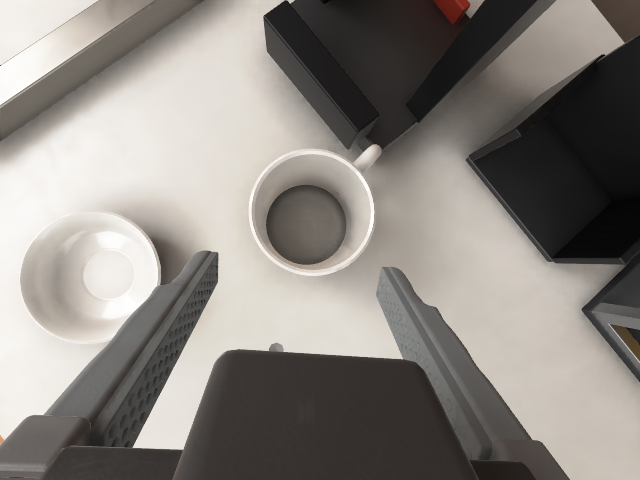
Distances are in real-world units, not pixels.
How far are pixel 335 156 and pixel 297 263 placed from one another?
0.121m

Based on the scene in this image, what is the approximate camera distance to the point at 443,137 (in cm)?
34.5

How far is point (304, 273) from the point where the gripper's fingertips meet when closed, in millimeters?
60

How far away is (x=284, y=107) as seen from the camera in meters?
0.330

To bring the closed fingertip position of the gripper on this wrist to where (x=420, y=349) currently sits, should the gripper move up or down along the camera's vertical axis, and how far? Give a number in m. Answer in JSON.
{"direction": "down", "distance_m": 0.020}

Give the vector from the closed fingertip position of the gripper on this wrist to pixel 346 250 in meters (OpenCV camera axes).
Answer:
(0.032, -0.009, 0.104)

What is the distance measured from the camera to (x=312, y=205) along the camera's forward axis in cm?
32.1

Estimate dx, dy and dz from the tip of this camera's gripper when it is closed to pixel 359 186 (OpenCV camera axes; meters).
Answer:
(0.040, -0.057, 0.078)

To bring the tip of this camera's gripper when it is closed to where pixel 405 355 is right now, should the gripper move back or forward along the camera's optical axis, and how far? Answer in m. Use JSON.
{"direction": "back", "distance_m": 0.043}

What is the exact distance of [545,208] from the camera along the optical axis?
1.123ft

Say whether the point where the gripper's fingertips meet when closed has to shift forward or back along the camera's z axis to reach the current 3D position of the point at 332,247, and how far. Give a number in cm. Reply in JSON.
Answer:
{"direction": "forward", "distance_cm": 15.3}

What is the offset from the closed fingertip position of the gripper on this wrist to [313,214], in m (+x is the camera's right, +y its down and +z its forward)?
(0.004, -0.042, 0.153)

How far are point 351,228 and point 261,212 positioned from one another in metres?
0.082

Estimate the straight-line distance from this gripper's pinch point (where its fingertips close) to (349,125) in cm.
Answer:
15.3

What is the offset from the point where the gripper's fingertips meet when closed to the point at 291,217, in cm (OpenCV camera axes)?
(-1.7, -3.9, 15.1)

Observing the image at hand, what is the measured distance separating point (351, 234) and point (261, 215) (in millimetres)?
80

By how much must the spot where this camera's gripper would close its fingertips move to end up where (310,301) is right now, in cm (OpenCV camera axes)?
(0.1, 4.3, 15.4)

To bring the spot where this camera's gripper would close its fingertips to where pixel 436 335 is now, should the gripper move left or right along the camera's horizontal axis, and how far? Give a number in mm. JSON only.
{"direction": "right", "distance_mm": 50}

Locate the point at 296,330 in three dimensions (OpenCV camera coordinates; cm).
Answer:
(-2.3, 8.8, 31.9)

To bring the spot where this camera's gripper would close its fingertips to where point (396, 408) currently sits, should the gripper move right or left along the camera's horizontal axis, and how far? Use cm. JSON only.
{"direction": "right", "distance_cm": 2.0}
